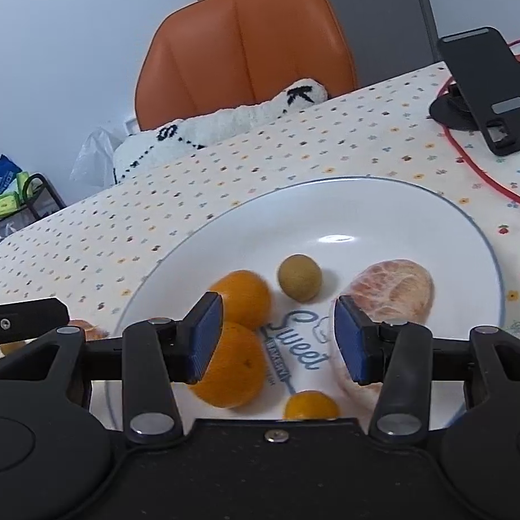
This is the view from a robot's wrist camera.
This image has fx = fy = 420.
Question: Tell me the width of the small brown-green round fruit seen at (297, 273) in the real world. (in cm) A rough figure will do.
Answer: 3

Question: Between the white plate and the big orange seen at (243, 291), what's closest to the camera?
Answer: big orange

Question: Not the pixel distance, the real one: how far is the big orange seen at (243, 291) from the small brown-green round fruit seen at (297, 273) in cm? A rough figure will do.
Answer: 3

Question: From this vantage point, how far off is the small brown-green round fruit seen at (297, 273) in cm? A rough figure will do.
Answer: 23

